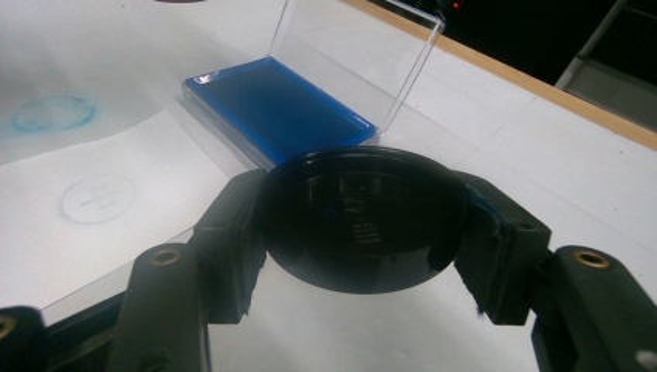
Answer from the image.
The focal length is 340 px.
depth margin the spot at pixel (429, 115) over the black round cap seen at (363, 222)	0.223 metres
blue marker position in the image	Can't see any blue marker
